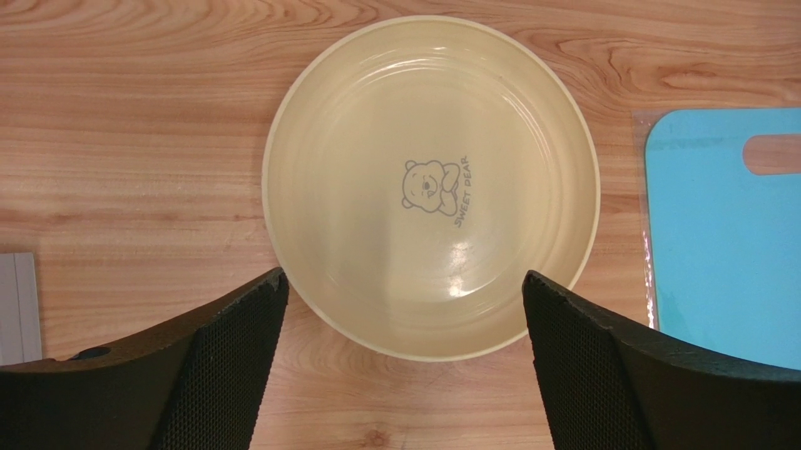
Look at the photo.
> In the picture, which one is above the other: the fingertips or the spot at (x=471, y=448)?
The fingertips
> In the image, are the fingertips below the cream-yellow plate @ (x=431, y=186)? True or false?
True
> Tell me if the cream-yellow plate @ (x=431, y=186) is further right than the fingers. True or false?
True
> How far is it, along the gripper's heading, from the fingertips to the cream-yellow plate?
About 105 millimetres
